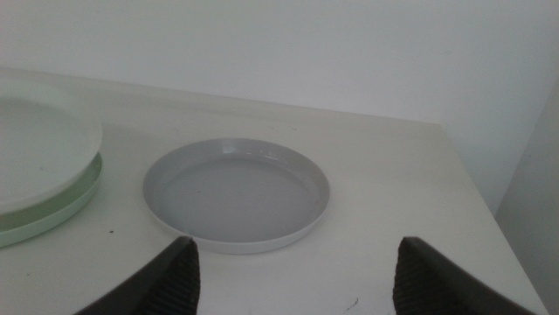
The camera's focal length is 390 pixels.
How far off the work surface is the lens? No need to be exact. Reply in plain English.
It's 25 centimetres up.
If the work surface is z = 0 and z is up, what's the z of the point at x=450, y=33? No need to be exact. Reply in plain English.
It's 14 centimetres up.
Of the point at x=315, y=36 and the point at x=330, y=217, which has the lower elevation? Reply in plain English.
It's the point at x=330, y=217.
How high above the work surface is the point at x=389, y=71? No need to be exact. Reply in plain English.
It's 7 centimetres up.
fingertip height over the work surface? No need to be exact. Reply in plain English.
The drop is 16 centimetres.
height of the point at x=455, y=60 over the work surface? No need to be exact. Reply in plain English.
It's 10 centimetres up.
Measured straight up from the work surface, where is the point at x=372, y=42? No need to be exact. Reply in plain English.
It's 11 centimetres up.
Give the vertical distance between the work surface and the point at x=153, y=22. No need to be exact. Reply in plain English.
Its height is 10 centimetres.
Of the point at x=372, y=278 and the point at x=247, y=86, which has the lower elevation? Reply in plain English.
The point at x=372, y=278 is lower.
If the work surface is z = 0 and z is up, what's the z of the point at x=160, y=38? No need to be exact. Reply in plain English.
Its height is 8 centimetres.
